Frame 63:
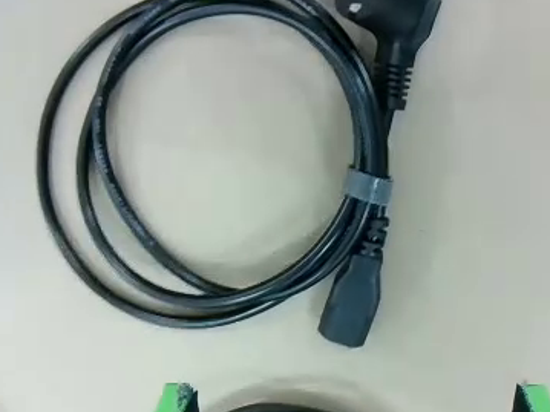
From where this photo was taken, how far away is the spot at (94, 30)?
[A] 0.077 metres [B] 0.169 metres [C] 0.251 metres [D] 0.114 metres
C
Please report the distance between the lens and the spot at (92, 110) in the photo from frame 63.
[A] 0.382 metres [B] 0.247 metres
B
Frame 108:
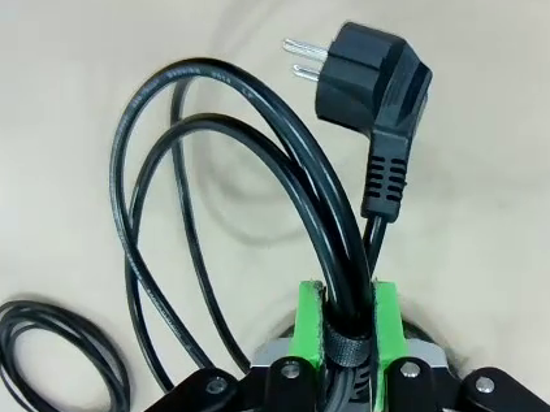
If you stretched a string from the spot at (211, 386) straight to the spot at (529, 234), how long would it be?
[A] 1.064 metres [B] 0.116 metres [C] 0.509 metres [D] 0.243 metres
D
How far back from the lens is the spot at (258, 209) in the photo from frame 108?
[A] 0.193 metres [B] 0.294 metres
B
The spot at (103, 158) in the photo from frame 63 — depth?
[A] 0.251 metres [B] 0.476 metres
A
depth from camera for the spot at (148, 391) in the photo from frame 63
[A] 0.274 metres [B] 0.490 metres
A
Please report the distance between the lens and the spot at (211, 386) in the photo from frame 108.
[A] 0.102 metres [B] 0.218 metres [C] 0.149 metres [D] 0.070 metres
A
